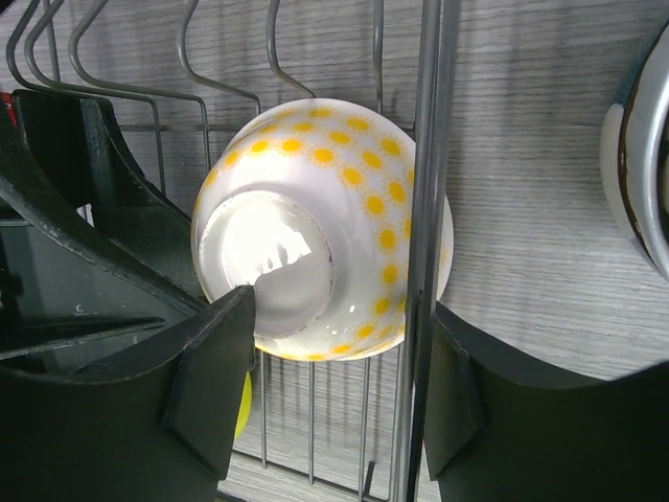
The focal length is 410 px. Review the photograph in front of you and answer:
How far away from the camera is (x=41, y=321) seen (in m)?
0.133

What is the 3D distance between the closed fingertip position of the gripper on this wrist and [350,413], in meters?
0.114

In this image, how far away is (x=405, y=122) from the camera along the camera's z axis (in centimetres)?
18.8

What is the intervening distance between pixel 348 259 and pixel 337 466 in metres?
0.175

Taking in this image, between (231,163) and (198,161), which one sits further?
(198,161)

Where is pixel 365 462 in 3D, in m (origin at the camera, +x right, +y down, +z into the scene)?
(0.017, 0.124, 0.238)

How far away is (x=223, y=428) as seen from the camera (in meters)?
0.112

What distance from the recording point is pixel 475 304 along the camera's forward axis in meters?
0.196

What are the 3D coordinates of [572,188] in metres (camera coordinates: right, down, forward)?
(0.099, -0.026, 0.170)

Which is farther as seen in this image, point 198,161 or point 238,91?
point 198,161

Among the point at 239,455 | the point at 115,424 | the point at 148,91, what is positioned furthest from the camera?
the point at 239,455

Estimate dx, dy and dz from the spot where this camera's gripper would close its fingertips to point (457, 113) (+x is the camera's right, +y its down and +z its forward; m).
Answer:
(0.056, -0.078, 0.031)

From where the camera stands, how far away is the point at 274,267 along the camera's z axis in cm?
13.4

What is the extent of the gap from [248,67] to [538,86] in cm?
13.8

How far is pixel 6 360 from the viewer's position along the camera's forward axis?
0.127 metres

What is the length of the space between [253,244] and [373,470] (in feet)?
0.567

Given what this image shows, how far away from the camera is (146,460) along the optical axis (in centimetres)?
6.9

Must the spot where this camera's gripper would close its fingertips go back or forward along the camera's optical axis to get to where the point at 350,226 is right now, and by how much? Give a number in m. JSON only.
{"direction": "back", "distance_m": 0.022}

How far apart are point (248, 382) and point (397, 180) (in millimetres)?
163

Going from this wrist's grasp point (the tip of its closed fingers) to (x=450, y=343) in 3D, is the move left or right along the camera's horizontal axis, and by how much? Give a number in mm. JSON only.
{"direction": "right", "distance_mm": 29}

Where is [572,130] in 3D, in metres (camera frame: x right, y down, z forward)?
(0.097, -0.049, 0.166)

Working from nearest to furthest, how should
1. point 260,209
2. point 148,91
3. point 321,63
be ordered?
point 260,209
point 321,63
point 148,91

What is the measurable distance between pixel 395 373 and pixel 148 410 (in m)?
0.167

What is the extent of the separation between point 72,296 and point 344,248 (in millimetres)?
90

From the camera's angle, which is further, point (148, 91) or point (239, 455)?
point (239, 455)

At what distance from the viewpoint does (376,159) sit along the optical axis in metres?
0.136

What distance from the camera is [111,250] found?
0.431 feet
